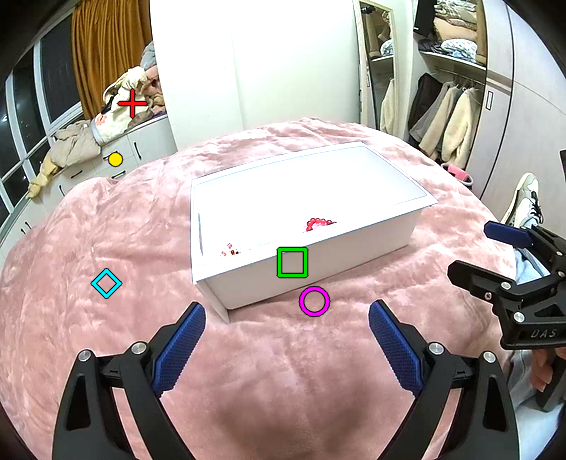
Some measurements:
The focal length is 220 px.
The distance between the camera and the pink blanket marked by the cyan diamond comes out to 25.9 centimetres.
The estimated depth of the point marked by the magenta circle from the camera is 25.7 centimetres.
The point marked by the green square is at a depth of 22.1 centimetres.
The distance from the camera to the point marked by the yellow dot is 109.2 centimetres.
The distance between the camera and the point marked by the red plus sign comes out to 89.1 centimetres.
